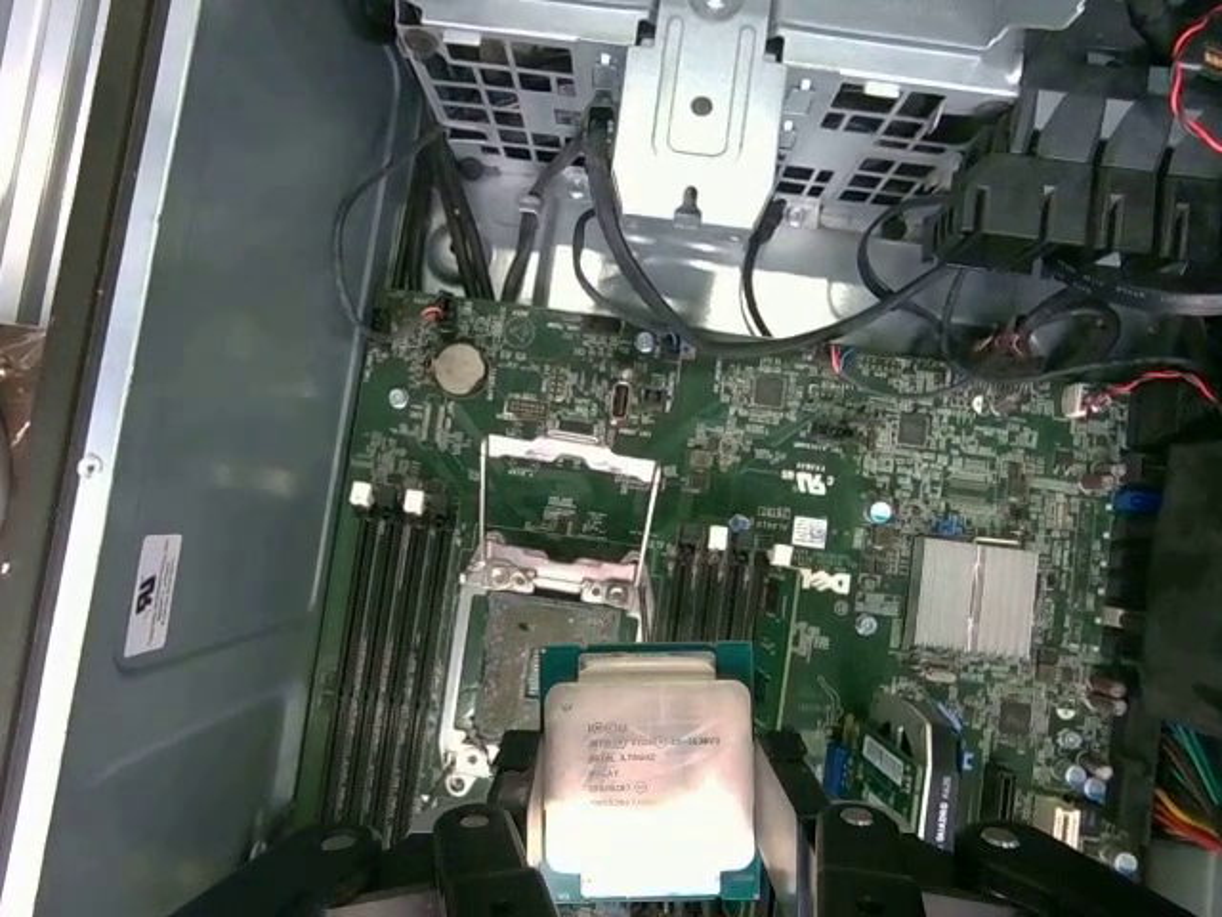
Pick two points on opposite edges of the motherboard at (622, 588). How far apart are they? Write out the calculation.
Actual span ~ 30.2 cm
Edge pixels: (333, 561), (1105, 635)
Span in the image = sqrt((1105 - 333)**2 + (635 - 561)**2) = 776 px
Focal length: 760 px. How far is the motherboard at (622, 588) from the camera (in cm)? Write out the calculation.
Distance = focal length * actual span / span in the image = 760 * 30.2 / 776 = 29.6 cm
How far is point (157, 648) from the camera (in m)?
0.195
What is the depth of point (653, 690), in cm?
15.8
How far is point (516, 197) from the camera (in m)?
0.326
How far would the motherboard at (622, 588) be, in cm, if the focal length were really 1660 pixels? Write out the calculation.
Distance = focal length * actual span / span in the image = 1660 * 30.2 / 776 = 64.6 cm
